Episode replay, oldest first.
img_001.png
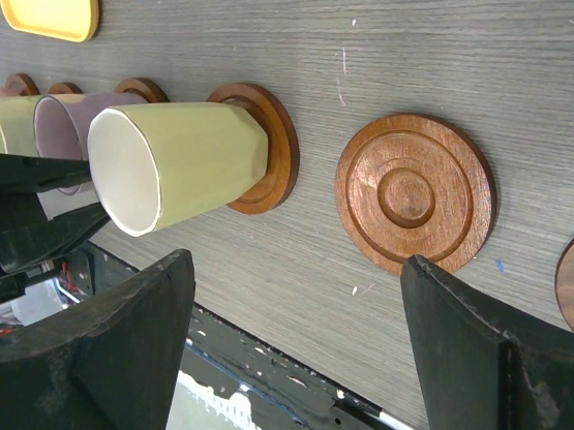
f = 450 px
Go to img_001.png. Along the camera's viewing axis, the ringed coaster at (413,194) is 0.286 metres out.
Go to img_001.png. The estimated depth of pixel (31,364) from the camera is 0.064 metres.
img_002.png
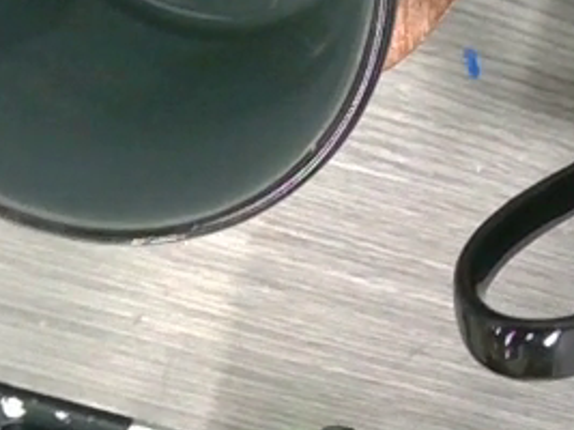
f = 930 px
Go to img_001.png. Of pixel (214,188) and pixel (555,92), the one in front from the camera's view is pixel (555,92).
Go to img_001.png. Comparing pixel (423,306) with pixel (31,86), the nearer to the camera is pixel (423,306).
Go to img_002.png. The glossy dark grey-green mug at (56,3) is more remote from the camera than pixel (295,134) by 0.053 metres.
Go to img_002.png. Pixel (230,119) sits 0.174 metres from the camera.
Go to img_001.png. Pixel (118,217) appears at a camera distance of 0.305 metres.
